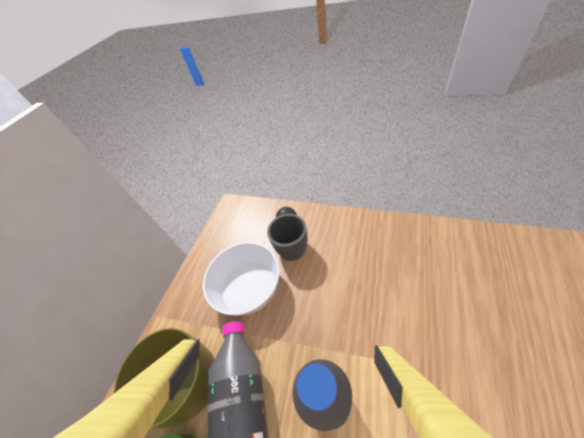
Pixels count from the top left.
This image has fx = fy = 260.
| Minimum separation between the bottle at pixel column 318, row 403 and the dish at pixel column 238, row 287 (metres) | 0.117 m |
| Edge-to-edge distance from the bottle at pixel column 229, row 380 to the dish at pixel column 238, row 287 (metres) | 0.011 m |
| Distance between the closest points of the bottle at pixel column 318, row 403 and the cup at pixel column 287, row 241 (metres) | 0.179 m |
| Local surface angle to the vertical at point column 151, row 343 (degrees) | 1 deg |
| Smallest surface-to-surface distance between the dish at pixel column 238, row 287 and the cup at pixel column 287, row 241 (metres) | 0.008 m |
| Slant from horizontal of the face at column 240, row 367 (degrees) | 29 deg |
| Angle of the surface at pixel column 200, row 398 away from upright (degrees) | 3 deg |
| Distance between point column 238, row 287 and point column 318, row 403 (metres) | 0.284 m |
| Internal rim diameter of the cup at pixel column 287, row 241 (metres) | 0.059 m |
